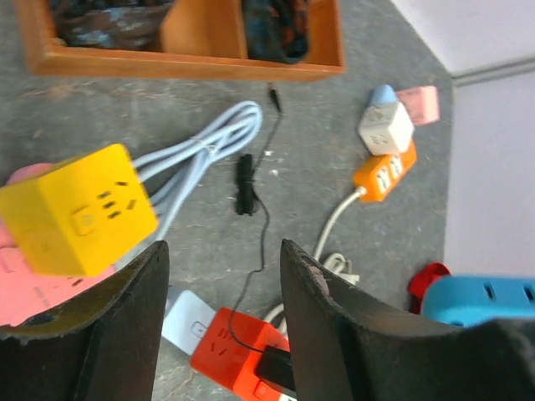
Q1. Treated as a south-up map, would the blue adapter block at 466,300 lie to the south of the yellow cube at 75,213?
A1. no

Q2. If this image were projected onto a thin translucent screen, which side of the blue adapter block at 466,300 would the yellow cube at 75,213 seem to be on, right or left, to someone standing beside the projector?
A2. left

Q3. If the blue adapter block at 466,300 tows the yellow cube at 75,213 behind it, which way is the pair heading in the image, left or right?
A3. right

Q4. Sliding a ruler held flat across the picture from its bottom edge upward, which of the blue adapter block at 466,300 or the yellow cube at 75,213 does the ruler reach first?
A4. the blue adapter block

